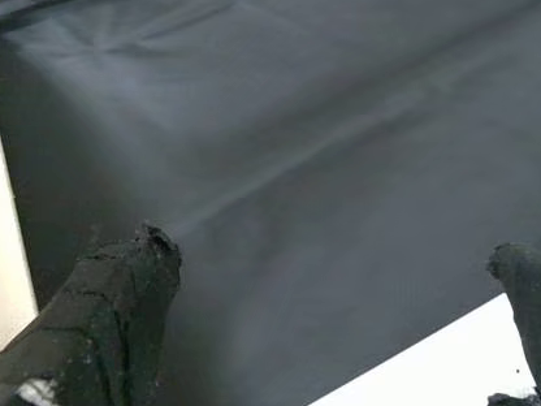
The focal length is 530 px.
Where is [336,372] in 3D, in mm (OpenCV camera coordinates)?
(23, 58, 183)

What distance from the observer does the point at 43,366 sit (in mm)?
64

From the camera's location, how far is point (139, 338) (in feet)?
0.277

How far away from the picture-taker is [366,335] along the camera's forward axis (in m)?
0.191

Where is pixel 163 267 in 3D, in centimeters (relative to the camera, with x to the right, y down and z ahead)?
(-1.9, 1.1, 9.7)

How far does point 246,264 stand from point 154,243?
0.133 metres

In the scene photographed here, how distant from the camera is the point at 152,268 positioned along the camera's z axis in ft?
0.302

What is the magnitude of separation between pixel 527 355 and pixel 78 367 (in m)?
0.074

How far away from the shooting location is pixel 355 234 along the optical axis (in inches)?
9.00

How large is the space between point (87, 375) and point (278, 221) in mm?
174

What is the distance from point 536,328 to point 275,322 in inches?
4.87

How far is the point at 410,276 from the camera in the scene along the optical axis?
0.684ft

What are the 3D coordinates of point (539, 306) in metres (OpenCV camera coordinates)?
(0.045, 0.017, 0.088)

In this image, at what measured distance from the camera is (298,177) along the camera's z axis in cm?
26.3

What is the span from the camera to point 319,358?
188mm

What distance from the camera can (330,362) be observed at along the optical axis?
186 mm
